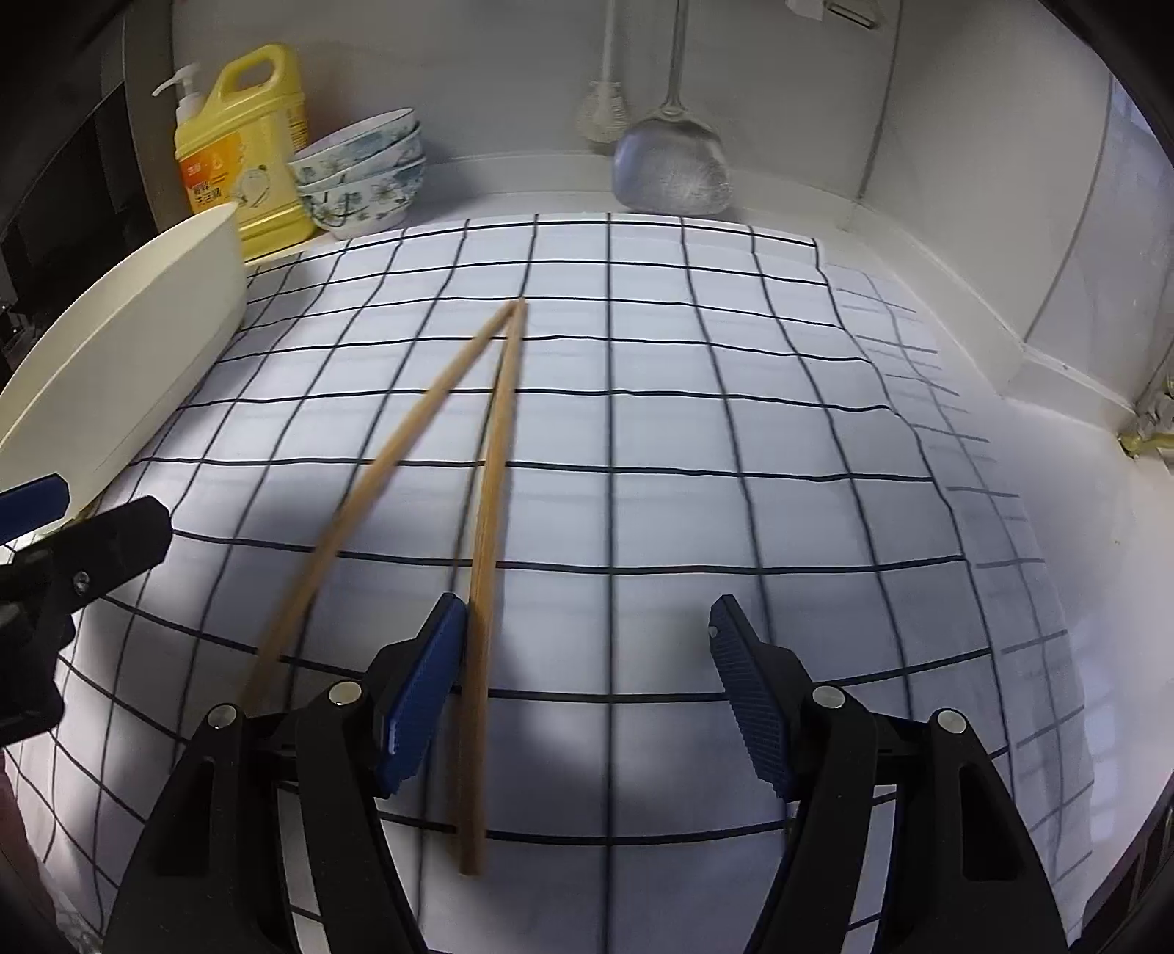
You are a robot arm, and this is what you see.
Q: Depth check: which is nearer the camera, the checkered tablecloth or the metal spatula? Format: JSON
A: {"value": "checkered tablecloth"}
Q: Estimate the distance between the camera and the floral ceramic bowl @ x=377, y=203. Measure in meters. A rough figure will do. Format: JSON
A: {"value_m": 0.27}
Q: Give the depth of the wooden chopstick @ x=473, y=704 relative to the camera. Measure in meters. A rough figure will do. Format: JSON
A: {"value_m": 0.11}
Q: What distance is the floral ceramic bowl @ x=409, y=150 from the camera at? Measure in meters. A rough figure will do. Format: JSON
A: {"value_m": 0.25}
